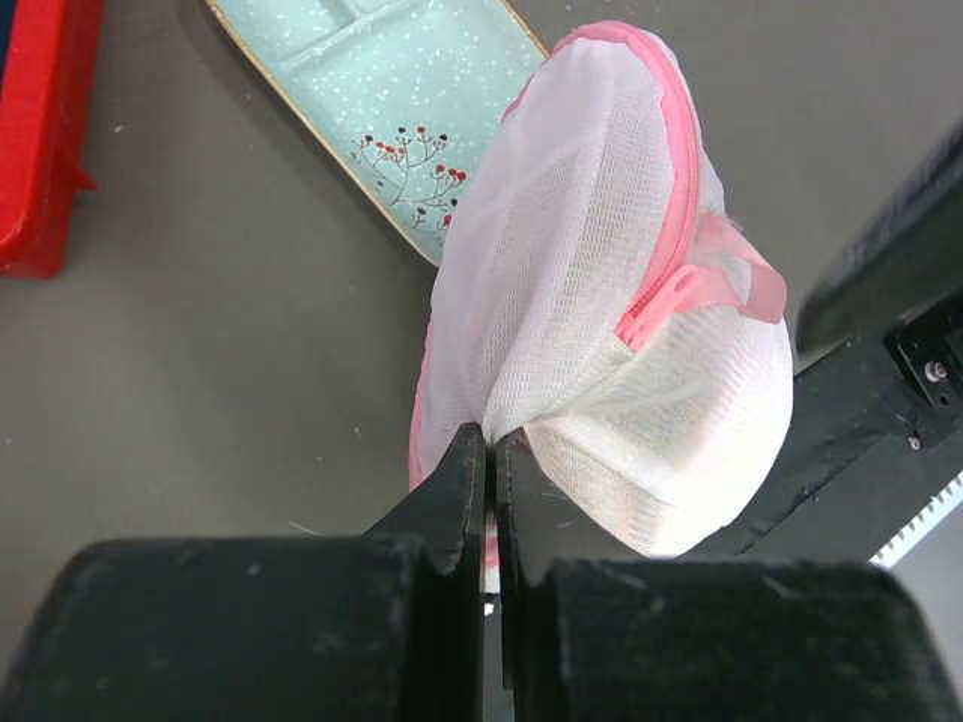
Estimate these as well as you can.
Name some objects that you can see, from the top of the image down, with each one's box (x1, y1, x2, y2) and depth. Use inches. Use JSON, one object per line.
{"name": "light blue tray", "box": [208, 0, 545, 265], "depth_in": 12.4}
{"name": "red plastic bin", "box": [0, 0, 104, 278], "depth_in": 7.9}

